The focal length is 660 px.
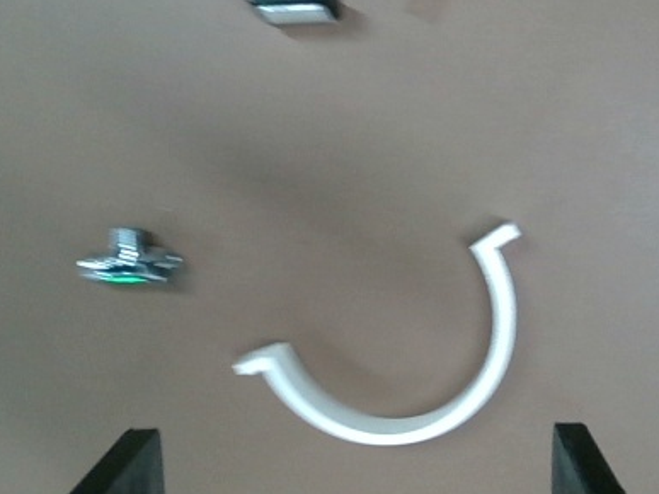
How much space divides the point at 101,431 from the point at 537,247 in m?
0.325

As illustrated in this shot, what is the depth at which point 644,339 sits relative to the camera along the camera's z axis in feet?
1.255

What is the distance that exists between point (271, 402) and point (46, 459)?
17.6 centimetres

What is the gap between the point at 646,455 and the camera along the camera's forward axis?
0.391 meters

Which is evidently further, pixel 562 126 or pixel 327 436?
pixel 327 436

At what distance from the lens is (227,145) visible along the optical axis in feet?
1.438

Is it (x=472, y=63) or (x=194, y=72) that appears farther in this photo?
(x=194, y=72)

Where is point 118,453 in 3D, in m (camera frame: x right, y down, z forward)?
(-0.043, 0.043, 0.146)

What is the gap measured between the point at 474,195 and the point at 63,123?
0.932 feet

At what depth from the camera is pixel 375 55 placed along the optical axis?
40.5 cm

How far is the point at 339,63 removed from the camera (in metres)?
0.411

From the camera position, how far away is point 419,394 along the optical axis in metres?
0.424

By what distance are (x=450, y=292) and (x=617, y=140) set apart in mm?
137

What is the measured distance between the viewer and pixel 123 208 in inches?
18.25

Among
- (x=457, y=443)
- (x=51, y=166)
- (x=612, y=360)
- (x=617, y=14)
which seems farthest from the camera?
(x=51, y=166)

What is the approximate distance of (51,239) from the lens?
0.481 metres

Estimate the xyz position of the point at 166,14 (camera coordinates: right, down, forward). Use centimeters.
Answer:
(-10.8, -15.4, 43.9)

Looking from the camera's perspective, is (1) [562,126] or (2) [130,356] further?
(2) [130,356]

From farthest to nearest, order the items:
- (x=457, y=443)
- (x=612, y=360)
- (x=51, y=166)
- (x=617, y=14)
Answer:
(x=51, y=166), (x=457, y=443), (x=612, y=360), (x=617, y=14)

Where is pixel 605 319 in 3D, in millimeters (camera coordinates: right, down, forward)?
(167, 44, 387)

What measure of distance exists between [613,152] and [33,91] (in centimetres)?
38.9

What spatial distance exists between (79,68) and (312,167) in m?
0.178

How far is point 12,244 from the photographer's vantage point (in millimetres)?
490
